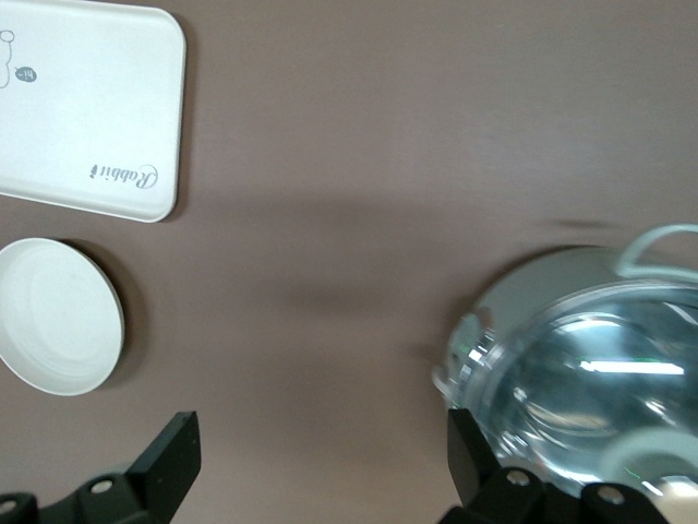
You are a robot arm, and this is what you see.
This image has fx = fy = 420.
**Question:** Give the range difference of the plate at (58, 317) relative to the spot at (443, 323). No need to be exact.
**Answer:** Around 10 cm deeper.

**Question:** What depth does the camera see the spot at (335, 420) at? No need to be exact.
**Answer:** It's 48 cm away.

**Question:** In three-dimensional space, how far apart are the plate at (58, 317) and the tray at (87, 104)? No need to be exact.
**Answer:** Roughly 27 cm.

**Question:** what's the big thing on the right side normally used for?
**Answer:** cooking food

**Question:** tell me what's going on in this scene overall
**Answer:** a plain brownish-grey surface is seen from above, with a white rectangular tray at the upper left and a small round white dish below it. a pale green pot with a see-through lid sits on the right, partly cut off by the edge. two black gripper fingers show at the bottom, with nothing visibly held between them.

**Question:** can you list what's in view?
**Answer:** white tray, round white dish, pot with clear lid, black gripper fingers

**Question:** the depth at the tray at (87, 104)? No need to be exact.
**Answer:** 47 cm from the camera.

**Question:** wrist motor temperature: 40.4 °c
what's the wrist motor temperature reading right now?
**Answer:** the wrist motor is reading 40.4 °c.

